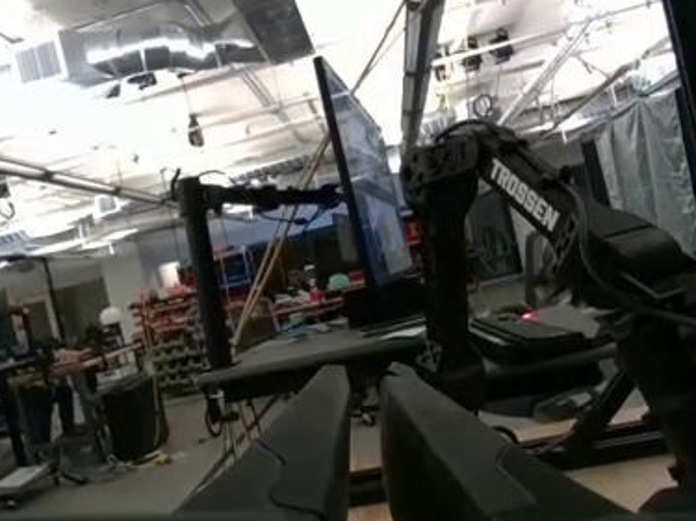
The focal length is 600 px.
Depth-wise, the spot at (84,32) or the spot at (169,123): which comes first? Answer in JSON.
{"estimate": "spot at (84,32)"}

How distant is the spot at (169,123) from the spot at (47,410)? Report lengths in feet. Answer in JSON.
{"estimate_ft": 8.0}

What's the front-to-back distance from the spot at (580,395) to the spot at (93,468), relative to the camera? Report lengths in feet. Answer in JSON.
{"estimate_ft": 9.5}

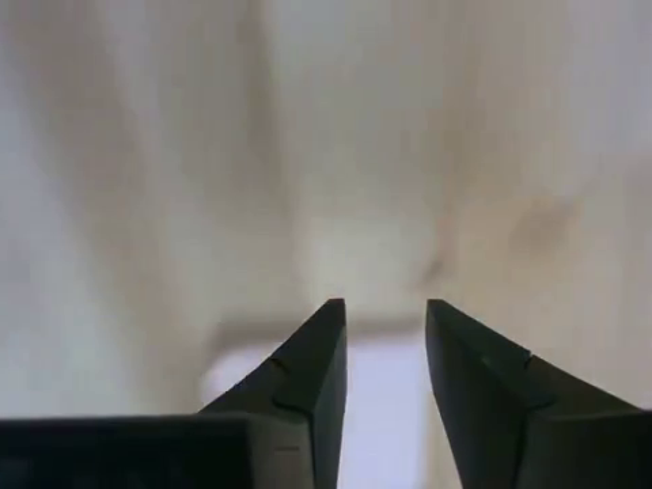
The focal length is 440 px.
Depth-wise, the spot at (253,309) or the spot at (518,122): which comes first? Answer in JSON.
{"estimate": "spot at (518,122)"}

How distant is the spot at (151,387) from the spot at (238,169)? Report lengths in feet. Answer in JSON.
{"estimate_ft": 0.3}

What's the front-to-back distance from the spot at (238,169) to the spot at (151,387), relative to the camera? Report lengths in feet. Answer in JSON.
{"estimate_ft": 0.1}

